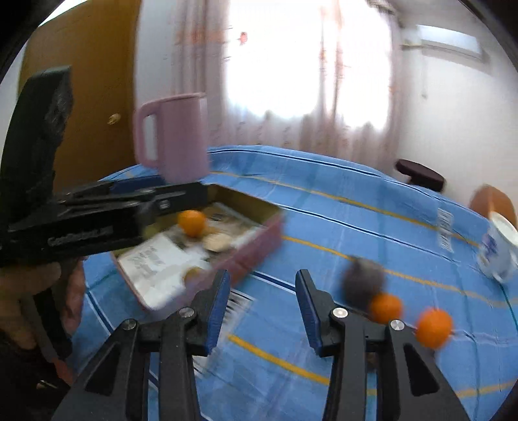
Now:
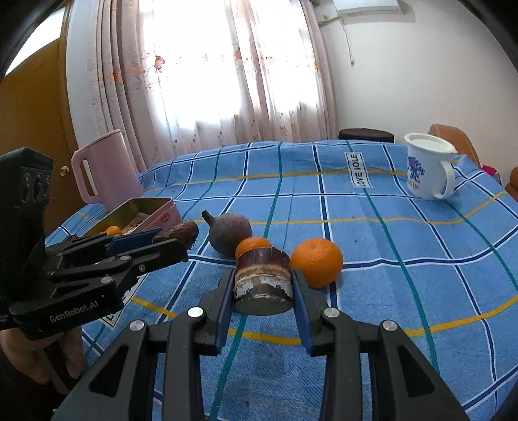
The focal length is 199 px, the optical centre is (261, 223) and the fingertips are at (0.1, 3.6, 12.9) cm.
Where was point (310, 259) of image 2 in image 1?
[434, 330]
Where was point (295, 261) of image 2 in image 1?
[421, 328]
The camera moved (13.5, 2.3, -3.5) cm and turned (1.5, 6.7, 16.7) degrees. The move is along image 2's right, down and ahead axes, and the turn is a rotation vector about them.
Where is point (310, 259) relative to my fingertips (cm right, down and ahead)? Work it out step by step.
Same point in image 1: (434, 330)
Lens distortion: too large to triangulate
Depth by eye ≈ 15.9 cm
Right of the camera = (x - centre x) · depth / focal length = (310 - 261) · 15.9 / 199 = 3.9 cm
Down from the camera = (y - centre y) · depth / focal length = (259 - 223) · 15.9 / 199 = 2.9 cm
Offset = (right, down, depth) - fingertips = (3.9, 2.9, 15.9) - (0.1, 3.6, 12.9) = (3.8, -0.7, 3.0) cm
If I closed now, would that point be between the fingertips? no
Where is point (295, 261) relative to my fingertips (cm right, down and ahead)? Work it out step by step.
Same point in image 1: (421, 328)
Lens distortion: too large to triangulate
Depth by eye ≈ 16.9 cm
Right of the camera ≈ 2.9 cm
Down from the camera ≈ 3.4 cm
Offset = (right, down, depth) - fingertips = (2.9, 3.4, 16.9) - (0.1, 3.6, 12.9) = (2.8, -0.2, 4.0) cm
If I closed now, would that point be between the fingertips? no
